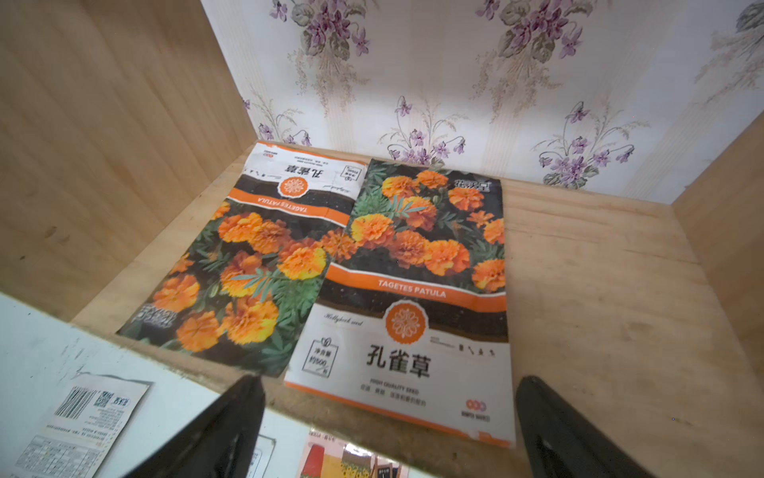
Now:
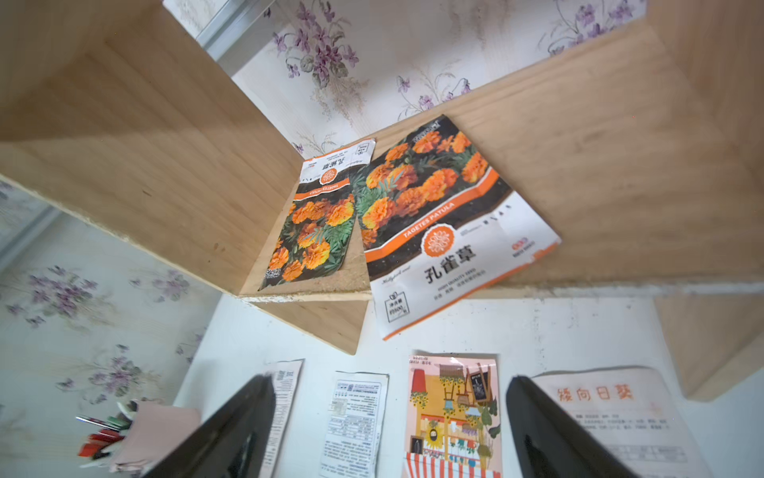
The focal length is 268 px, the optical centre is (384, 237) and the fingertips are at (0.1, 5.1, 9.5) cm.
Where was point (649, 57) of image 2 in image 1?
[683, 258]
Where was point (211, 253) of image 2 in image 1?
[35, 243]
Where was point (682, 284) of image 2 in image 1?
out of view
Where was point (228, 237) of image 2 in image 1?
[84, 220]
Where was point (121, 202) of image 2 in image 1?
out of view
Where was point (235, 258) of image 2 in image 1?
[86, 257]
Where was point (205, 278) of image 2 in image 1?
[2, 289]
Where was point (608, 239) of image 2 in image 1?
out of view
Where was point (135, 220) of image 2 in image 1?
out of view
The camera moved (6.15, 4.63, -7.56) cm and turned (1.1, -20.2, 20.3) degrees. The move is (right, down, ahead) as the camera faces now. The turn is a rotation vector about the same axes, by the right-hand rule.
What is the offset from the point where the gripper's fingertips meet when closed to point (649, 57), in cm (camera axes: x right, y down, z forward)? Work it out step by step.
In image 1: (683, 258)
Lens distortion: small
Corrected for the turn = (683, 258) rotated by (-1.1, 20.2, -20.3) degrees = (1029, 68)
Parallax in x = 1029 - 649 = 380 px
Pixels from centre = 1029 - 384 = 645 px
Depth = (focal length · move right - pixels from centre · move ahead) / parallax = (268 · 6.15 - 645 · (-7.56)) / 380 = (1648.2 - (-4876.2)) / 380 = 6524.4 / 380 = 17.2 cm
Right of the camera ≈ 17.0 cm
Down from the camera ≈ -10.8 cm
From the fingertips = (right, down, depth) - fingertips = (17.0, -10.8, 17.2) - (0.1, 5.1, 9.5) = (16.9, -15.9, 7.7) cm
Would the fingertips close on that exact spot? no
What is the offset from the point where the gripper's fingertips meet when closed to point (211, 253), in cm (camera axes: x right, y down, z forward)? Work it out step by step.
In image 1: (35, 243)
Lens distortion: small
Corrected for the turn = (35, 243) rotated by (-1.1, 20.2, -20.3) degrees = (229, 320)
Parallax in y = 320 - 253 = 67 px
Pixels from centre = 320 - 237 = 83 px
Depth = (focal length · move down - pixels from centre · move ahead) / parallax = (268 · 4.63 - 83 · (-7.56)) / 67 = (1240.84 - (-627.48)) / 67 = 1868.32 / 67 = 27.9 cm
Right of the camera = (x - centre x) · depth / focal length = (211 - 384) · 27.9 / 268 = -18.0 cm
Down from the camera = (y - centre y) · depth / focal length = (253 - 237) · 27.9 / 268 = 1.7 cm
From the fingertips = (right, down, depth) - fingertips = (-18.0, 1.7, 27.9) - (0.1, 5.1, 9.5) = (-18.1, -3.4, 18.4) cm
Would the fingertips close on that exact spot? no
